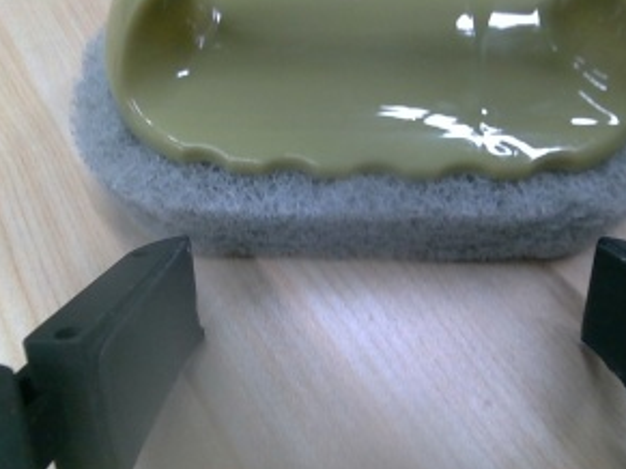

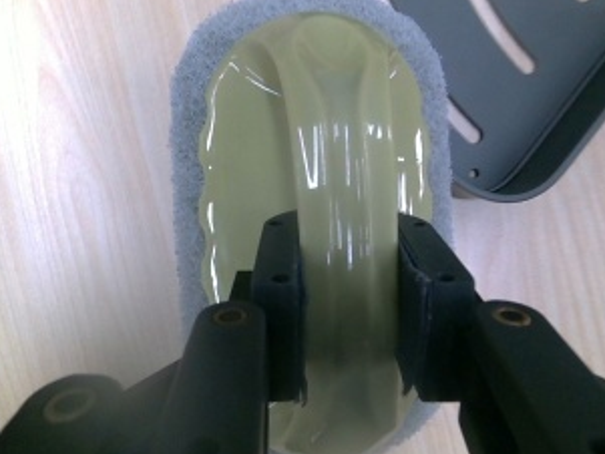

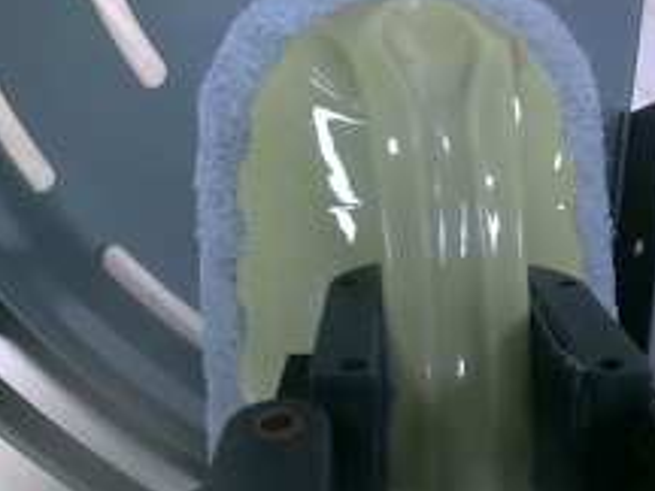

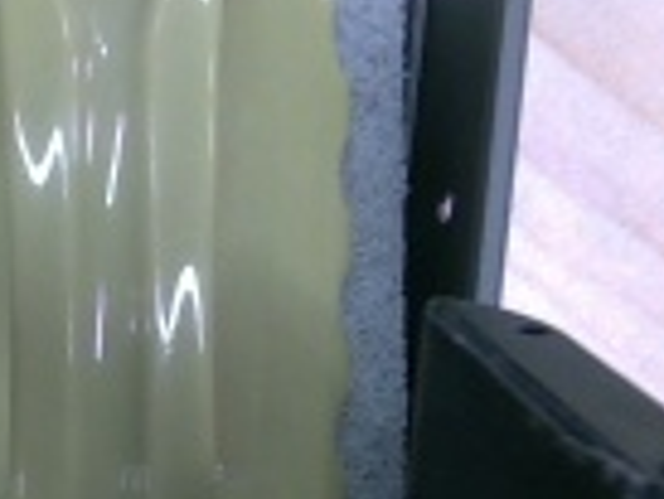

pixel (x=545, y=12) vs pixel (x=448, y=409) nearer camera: pixel (x=448, y=409)
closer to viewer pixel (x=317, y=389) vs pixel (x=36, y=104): pixel (x=36, y=104)
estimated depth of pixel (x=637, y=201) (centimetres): 18
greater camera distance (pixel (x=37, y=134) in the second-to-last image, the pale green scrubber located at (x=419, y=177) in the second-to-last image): pixel (x=37, y=134) in the second-to-last image
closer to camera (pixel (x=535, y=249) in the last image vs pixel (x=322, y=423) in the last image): pixel (x=322, y=423) in the last image
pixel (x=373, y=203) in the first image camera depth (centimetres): 9
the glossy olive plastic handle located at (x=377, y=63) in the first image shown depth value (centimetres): 9
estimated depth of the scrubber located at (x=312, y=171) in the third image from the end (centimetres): 9
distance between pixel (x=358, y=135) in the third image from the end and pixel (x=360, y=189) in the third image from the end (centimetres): 1
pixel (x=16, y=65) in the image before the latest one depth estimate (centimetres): 18
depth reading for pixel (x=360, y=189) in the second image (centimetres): 9
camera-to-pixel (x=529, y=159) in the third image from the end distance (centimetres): 20
